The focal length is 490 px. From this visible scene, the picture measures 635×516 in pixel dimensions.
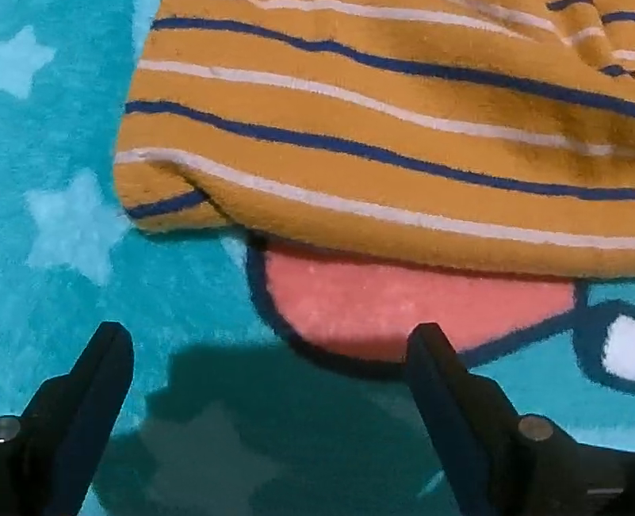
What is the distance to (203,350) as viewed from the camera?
0.185 meters

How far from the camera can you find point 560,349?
0.580 feet

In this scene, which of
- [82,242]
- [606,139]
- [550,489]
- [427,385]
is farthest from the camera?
[82,242]

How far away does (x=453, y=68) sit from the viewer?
169 mm

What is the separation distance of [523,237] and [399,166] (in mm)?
53

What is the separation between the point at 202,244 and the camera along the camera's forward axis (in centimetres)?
19.5

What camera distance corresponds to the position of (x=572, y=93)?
0.503 ft

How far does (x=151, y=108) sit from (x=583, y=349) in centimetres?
19.7

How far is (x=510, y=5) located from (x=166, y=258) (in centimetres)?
18.2

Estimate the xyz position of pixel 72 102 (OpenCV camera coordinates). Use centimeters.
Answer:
(-12.5, -7.8, 21.7)

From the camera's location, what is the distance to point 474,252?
0.170 meters

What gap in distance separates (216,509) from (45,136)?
193mm

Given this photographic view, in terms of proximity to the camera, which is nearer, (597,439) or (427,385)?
(427,385)

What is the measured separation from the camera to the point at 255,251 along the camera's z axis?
19.3cm

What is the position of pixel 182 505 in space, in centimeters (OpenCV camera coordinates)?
(-5.1, 10.0, 17.2)

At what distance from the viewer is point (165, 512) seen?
171 millimetres

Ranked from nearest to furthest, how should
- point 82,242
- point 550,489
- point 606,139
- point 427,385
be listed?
1. point 550,489
2. point 427,385
3. point 606,139
4. point 82,242

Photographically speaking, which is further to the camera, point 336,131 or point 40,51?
point 40,51

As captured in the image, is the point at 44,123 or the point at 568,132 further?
the point at 44,123

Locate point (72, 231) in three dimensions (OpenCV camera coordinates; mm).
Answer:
(-110, -10, 200)

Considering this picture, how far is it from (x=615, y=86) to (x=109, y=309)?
0.727 feet

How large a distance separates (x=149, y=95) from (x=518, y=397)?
18.6cm

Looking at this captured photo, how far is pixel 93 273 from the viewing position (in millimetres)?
195
